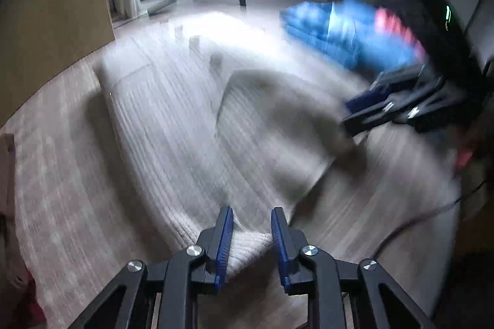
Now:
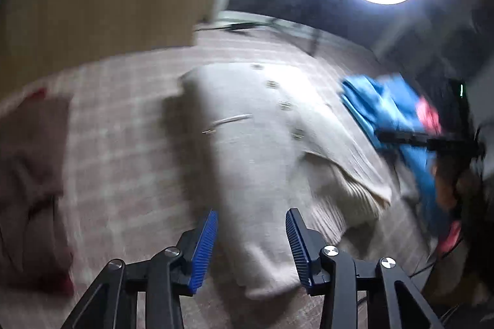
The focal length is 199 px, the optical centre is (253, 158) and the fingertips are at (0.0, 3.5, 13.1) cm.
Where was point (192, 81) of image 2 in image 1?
[99, 64]
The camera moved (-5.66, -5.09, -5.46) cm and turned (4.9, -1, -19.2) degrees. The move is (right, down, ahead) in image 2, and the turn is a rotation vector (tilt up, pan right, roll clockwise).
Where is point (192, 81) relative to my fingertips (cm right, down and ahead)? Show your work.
Match in image 1: (99, 64)
Lens distortion: too large to triangulate
Depth by eye ≈ 21.7 cm
Right of the camera ≈ -7.2 cm
Down from the camera ≈ -9.2 cm
Offset = (right, down, depth) − fingertips = (-7.2, -9.2, 21.7) − (0.0, 3.5, 13.1) = (-7.2, -12.7, 8.6) cm
Between the fingers? no
